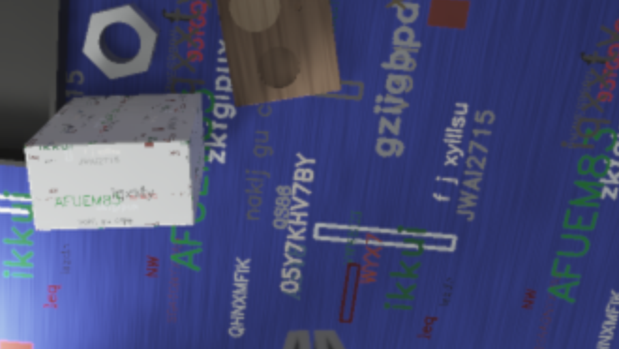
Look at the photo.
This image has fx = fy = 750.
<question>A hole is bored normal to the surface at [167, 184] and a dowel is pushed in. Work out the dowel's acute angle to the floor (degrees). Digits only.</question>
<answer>90</answer>
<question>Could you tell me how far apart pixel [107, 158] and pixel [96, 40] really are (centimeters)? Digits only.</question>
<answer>10.3</answer>
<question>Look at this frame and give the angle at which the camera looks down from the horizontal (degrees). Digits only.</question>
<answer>71</answer>
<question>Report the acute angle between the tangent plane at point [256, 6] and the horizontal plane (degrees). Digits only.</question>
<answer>0</answer>
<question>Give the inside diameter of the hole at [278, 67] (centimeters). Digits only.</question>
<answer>2.5</answer>
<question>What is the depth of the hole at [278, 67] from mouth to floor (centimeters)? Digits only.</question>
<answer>0.5</answer>
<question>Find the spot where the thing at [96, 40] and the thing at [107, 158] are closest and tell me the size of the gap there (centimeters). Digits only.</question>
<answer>1.4</answer>
